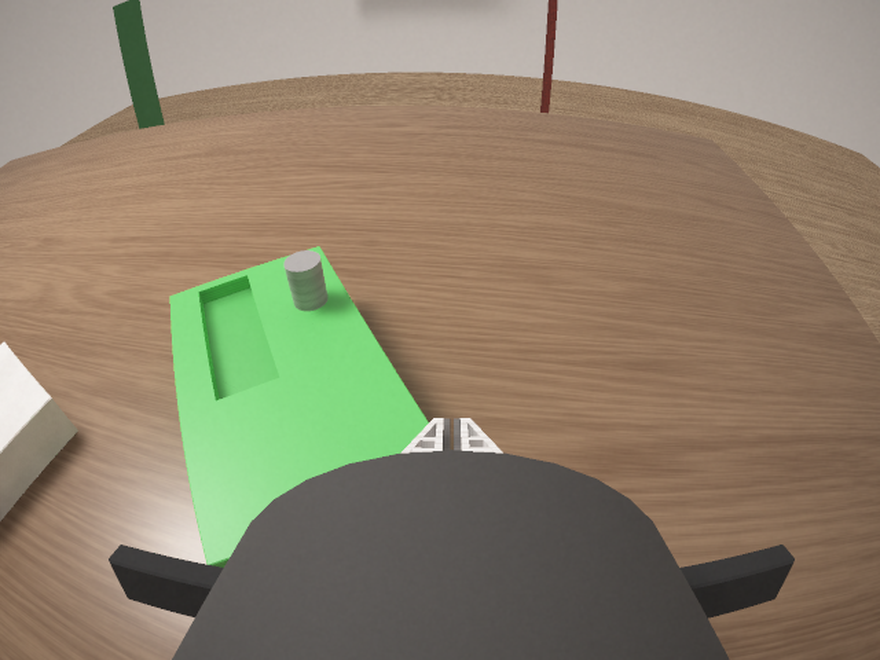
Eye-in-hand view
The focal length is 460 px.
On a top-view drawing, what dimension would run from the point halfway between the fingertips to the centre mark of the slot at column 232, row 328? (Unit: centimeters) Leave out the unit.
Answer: 14.5
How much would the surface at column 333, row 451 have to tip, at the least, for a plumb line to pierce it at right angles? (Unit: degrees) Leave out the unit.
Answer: 0
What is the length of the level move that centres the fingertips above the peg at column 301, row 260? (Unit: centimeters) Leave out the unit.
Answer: 13.3
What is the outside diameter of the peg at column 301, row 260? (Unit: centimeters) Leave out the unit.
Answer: 2.0
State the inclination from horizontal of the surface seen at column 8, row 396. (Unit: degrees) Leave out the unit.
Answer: 0
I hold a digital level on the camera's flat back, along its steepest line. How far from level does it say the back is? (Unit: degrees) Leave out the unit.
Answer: 47
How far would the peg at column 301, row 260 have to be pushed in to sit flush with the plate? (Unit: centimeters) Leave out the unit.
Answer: 2.6
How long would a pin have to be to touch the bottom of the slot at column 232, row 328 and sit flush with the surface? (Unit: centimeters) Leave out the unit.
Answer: 1.0
